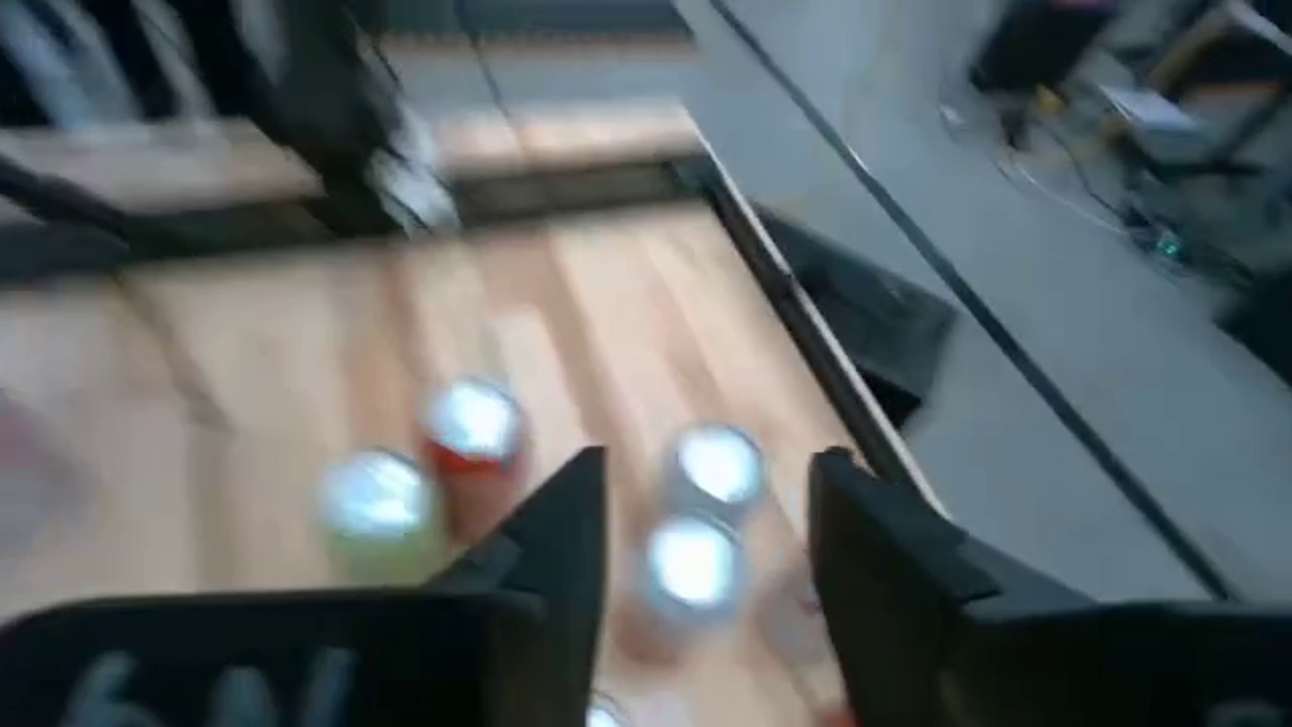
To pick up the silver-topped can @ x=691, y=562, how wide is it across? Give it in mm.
around 60 mm
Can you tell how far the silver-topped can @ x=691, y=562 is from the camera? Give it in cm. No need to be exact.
around 35 cm
